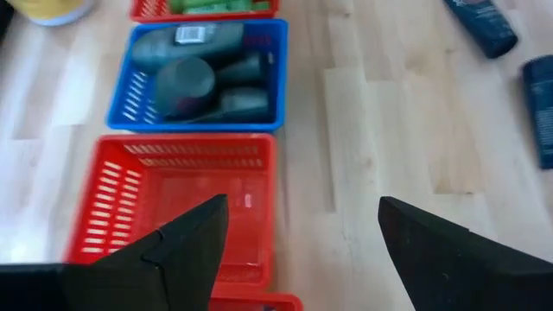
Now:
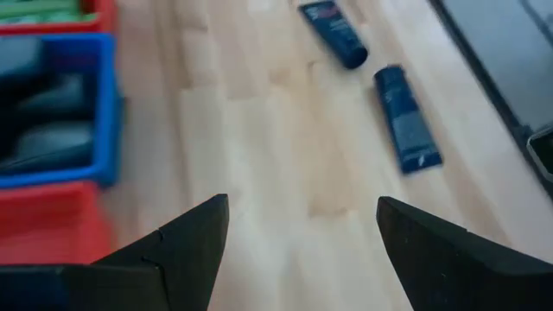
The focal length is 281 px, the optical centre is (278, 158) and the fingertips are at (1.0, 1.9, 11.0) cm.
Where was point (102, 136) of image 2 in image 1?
[280, 103]
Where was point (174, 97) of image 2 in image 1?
[319, 75]
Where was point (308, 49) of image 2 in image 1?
[446, 37]
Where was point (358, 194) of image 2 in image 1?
[486, 180]
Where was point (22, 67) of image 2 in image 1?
[230, 45]
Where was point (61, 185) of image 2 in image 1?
[252, 134]
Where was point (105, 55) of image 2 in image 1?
[282, 37]
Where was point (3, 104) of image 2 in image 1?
[209, 72]
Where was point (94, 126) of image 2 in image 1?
[270, 94]
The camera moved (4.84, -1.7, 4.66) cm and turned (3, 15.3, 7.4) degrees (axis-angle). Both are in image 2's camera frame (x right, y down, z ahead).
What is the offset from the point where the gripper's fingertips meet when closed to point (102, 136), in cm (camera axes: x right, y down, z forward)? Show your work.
In image 1: (280, 103)
Lens distortion: small
With the camera's turn undone = (280, 103) rotated by (-3, -15.3, -7.4) degrees = (197, 122)
Parallax in x = 197 − 102 = 95 px
Pixels from centre = 197 − 278 = -81 px
Depth = (focal length × move right − pixels from centre × move ahead) / parallax = (281 × 4.84 − (-81) × 4.66) / 95 = (1360.04 − (-377.46)) / 95 = 1737.5 / 95 = 18.3 cm
Right of the camera = (x − centre x) × depth / focal length = (102 − 278) × 18.3 / 281 = -11.5 cm
Down from the camera = (y − centre y) × depth / focal length = (136 − 158) × 18.3 / 281 = -1.4 cm
From the fingertips = (right, down, depth) − fingertips = (-11.5, -1.4, 18.3) − (1.0, 1.9, 11.0) = (-12.5, -3.3, 7.3) cm
If I closed now, would that point be between the fingertips? no
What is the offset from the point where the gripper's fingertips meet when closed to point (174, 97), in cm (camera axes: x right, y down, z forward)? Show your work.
In image 1: (319, 75)
Lens distortion: small
With the camera's turn undone = (319, 75) rotated by (-3, -15.3, -7.4) degrees = (234, 91)
Parallax in x = 234 − 174 = 60 px
Pixels from centre = 234 − 278 = -44 px
Depth = (focal length × move right − pixels from centre × move ahead) / parallax = (281 × 4.84 − (-44) × 4.66) / 60 = (1360.04 − (-205.04)) / 60 = 1565.08 / 60 = 26.1 cm
Right of the camera = (x − centre x) × depth / focal length = (174 − 278) × 26.1 / 281 = -9.7 cm
Down from the camera = (y − centre y) × depth / focal length = (97 − 158) × 26.1 / 281 = -5.7 cm
From the fingertips = (right, down, depth) − fingertips = (-9.7, -5.7, 26.1) − (1.0, 1.9, 11.0) = (-10.7, -7.6, 15.1) cm
If I closed now, would that point be between the fingertips? no
